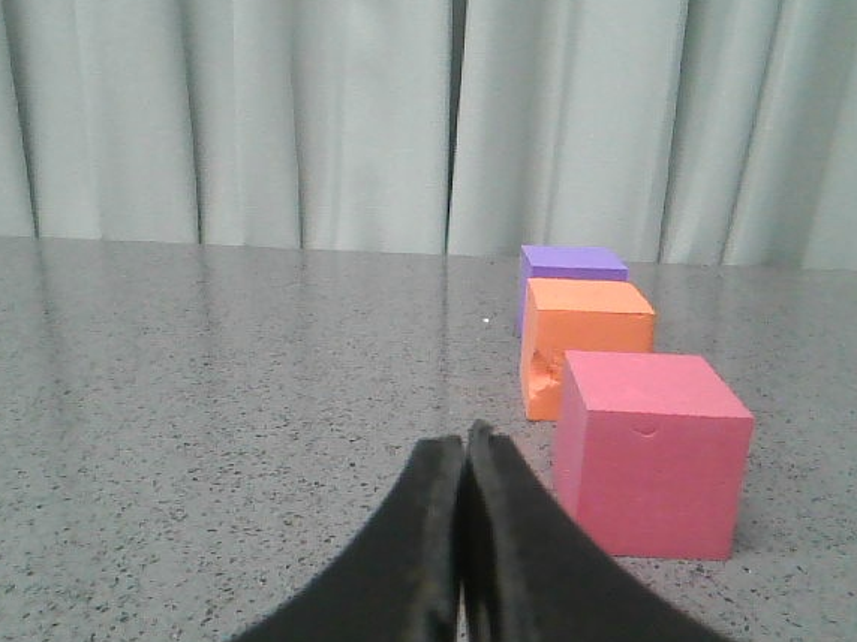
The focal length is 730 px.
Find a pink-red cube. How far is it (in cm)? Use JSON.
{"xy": [652, 434], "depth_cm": 26.0}
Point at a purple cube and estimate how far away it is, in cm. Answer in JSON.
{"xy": [549, 262], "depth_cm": 46.5}
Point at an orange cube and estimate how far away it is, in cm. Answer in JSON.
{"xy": [579, 315], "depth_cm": 36.2}
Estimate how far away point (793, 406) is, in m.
0.41
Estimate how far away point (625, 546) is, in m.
0.28
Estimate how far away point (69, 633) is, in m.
0.23
